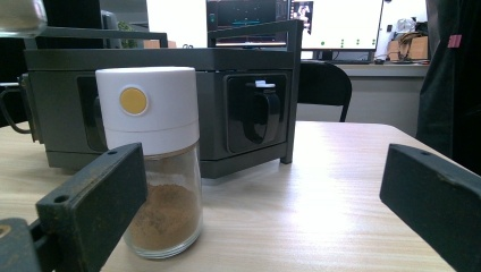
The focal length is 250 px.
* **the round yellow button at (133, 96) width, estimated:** 1.7 cm.
